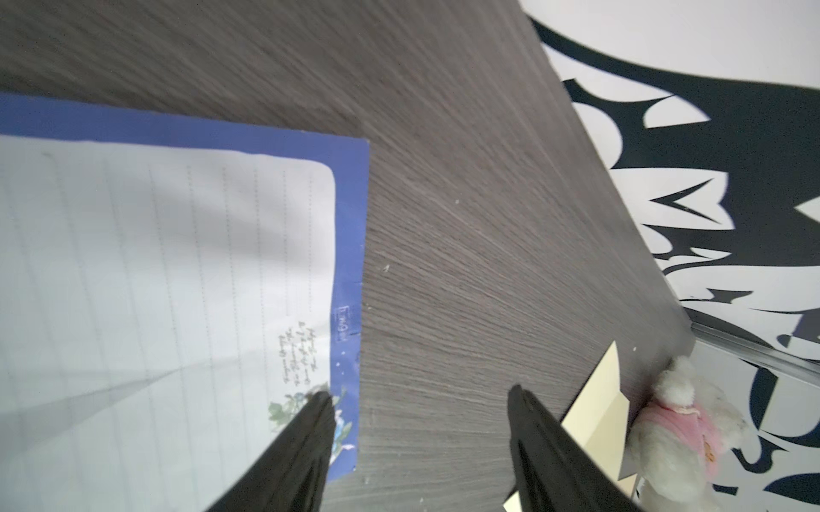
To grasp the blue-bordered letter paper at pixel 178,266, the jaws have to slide left.
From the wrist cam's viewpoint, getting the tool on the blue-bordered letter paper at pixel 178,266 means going up.
